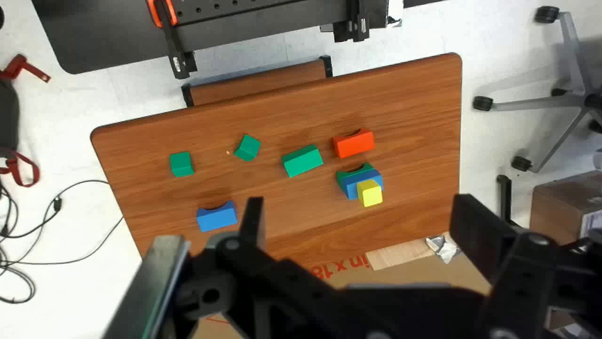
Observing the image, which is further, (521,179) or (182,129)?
(521,179)

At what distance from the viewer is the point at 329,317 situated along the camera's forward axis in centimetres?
7.4

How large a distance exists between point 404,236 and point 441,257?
0.376ft

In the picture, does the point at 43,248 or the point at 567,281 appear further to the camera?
the point at 43,248

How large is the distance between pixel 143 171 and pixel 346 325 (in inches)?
21.11

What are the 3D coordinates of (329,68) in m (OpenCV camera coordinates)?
(0.099, -0.349, 1.192)

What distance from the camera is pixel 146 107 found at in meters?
1.20

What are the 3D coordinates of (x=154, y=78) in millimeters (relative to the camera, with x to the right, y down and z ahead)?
(-492, -309, 1162)

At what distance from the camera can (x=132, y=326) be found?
8.0 cm

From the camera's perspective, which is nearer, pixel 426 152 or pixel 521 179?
pixel 426 152

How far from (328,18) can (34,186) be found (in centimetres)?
127.3

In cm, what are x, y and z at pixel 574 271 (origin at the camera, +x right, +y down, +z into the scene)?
(8.7, 3.2, 11.0)

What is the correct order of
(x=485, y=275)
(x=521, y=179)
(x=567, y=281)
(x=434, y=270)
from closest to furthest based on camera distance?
(x=567, y=281) < (x=485, y=275) < (x=434, y=270) < (x=521, y=179)

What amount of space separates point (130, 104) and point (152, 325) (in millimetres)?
1262

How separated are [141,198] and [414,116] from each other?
1.553 feet

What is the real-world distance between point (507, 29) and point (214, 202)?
1.29 meters

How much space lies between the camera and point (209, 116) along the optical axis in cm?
52.2

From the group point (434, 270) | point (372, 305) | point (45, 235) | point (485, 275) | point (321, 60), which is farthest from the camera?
point (45, 235)

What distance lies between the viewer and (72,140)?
3.942 ft

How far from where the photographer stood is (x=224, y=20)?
48.1 centimetres

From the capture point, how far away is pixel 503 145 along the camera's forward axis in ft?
4.87

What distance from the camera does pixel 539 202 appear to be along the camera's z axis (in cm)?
154.7

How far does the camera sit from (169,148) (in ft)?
1.75
